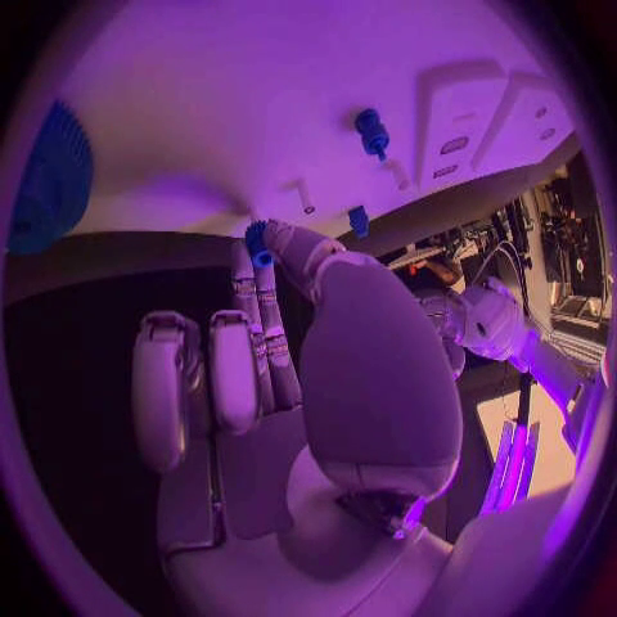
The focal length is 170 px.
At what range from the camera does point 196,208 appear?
0.091m

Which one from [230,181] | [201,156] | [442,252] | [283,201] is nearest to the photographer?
[201,156]

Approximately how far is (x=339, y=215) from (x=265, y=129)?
129mm

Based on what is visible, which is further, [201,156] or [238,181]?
[238,181]

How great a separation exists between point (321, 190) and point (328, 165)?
1.04 inches

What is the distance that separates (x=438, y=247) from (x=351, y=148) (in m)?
1.601

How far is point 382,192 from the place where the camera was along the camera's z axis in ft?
0.485

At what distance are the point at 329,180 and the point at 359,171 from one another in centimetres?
2.3

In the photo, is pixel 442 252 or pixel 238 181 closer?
pixel 238 181

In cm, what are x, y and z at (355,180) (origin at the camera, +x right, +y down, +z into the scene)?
(4.2, -8.2, 12.1)

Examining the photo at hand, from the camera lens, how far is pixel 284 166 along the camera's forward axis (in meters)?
0.089

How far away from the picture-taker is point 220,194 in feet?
0.296

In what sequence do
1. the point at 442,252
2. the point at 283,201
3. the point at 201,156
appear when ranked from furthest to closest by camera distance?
the point at 442,252, the point at 283,201, the point at 201,156

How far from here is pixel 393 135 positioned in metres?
0.078

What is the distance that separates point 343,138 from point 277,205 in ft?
0.209

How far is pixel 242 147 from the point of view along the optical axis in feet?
0.218

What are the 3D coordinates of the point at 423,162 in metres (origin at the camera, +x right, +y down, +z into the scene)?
(0.091, -0.089, 0.095)

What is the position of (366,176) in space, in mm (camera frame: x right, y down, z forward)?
(51, -85, 119)

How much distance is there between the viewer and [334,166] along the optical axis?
0.328 ft

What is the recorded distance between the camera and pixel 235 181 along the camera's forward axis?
0.086 metres

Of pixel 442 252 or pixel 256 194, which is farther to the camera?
pixel 442 252

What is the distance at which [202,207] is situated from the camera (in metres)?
0.092
